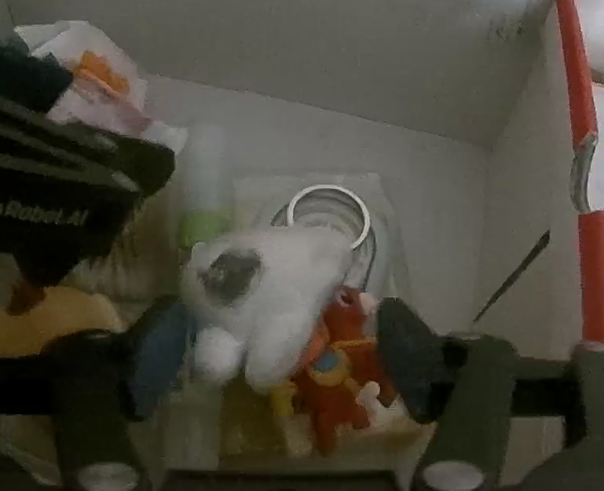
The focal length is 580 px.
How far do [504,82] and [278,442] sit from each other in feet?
0.590

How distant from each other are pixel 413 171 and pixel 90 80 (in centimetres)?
15.3

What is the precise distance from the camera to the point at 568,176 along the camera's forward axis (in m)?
0.162

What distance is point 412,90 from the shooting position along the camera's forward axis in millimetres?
265

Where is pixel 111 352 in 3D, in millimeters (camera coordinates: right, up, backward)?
(-31, -18, -92)

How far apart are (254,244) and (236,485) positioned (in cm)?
10.4

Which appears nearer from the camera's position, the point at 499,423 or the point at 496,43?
the point at 499,423

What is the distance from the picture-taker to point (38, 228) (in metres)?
0.107

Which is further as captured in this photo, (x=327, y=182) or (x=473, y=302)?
(x=327, y=182)

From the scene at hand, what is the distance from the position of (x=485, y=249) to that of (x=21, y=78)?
19.9 cm

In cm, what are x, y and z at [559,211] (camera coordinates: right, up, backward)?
(7.8, 0.9, -16.5)

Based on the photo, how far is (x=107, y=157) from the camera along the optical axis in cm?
13.9

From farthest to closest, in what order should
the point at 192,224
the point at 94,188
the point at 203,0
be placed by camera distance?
the point at 203,0, the point at 192,224, the point at 94,188

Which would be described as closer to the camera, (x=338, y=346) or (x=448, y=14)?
(x=338, y=346)

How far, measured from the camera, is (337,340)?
6.71 inches

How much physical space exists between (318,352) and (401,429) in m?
0.052

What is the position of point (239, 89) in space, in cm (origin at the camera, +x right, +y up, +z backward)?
(-3.2, 7.9, -29.1)

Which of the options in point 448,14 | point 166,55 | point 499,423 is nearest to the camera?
point 499,423

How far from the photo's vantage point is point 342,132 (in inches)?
11.19

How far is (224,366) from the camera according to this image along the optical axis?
151 millimetres

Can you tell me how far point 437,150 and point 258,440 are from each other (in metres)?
0.171

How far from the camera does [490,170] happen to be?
0.271 meters

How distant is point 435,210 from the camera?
265 millimetres
